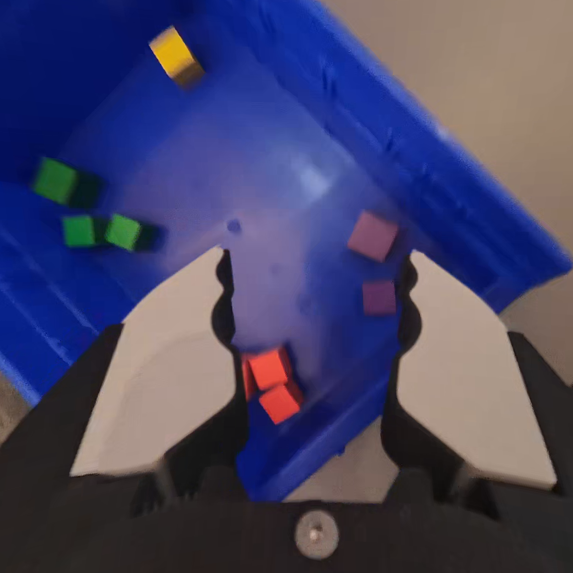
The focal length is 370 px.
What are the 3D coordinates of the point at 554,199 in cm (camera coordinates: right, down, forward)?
(17.5, -5.7, 22.0)

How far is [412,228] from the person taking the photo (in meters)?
0.237

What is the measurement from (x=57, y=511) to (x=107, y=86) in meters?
0.284

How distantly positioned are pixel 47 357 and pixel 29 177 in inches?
6.07

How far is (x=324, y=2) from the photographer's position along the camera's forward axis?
241mm

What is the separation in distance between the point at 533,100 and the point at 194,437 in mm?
273

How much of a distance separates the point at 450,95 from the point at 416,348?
8.56 inches

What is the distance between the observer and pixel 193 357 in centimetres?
8.3

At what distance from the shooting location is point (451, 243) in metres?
0.209

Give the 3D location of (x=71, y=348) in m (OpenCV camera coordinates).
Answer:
(-0.114, 0.033, 0.216)

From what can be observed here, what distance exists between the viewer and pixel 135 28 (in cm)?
24.6

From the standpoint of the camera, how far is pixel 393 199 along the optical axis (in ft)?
0.780

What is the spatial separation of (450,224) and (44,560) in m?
0.195

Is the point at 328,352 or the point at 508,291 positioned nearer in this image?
the point at 508,291

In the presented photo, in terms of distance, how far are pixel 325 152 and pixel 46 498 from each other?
0.758 ft

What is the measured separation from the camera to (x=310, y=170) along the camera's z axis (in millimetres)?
249

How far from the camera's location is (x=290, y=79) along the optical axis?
225 mm

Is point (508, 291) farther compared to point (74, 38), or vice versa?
point (74, 38)

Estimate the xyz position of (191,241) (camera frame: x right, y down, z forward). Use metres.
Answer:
(-0.064, -0.033, 0.270)

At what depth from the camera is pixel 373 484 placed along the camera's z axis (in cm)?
26.0
